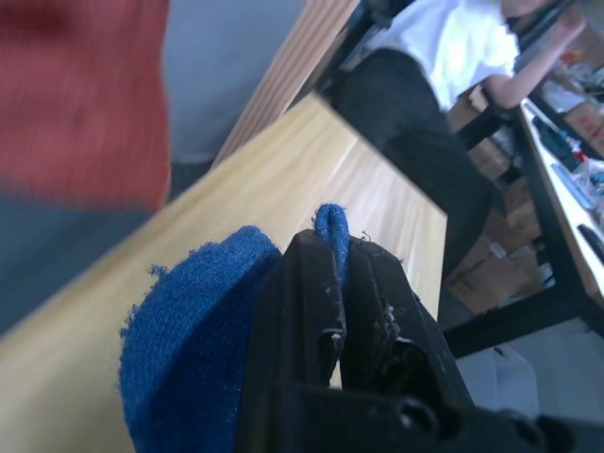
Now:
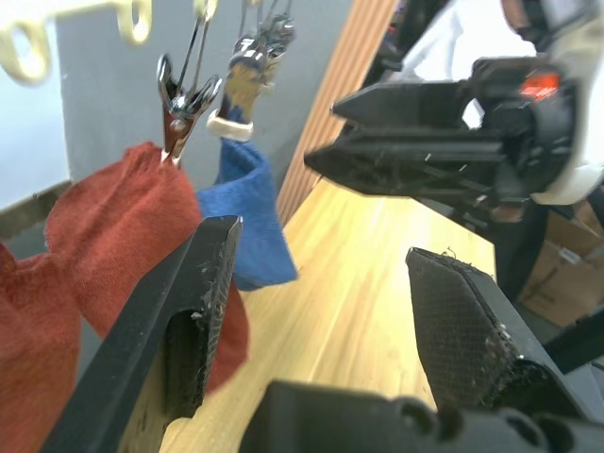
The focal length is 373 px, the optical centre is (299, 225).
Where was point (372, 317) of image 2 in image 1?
hidden
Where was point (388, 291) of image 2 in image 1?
hidden
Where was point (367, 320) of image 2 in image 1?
hidden
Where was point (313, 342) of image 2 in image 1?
hidden
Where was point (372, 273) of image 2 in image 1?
hidden
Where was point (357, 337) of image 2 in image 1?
hidden
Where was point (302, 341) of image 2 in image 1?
hidden
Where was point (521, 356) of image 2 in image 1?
on the gripper
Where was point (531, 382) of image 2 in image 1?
on the gripper
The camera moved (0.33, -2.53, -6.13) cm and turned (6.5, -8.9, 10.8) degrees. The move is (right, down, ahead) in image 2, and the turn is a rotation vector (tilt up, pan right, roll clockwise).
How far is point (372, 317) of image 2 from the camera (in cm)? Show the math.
Match in image 1: hidden, so can't triangulate
Depth by eye ≈ 35.3 cm
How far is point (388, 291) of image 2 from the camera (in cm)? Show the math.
Match in image 1: hidden, so can't triangulate
Depth by eye ≈ 38.6 cm
